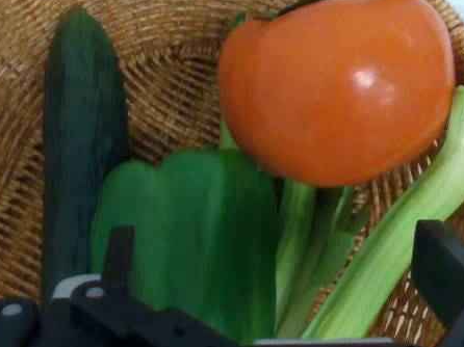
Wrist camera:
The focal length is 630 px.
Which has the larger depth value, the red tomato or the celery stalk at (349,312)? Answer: the celery stalk
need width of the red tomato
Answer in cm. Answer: 8.2 cm
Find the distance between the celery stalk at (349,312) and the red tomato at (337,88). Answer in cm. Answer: 8.8 cm
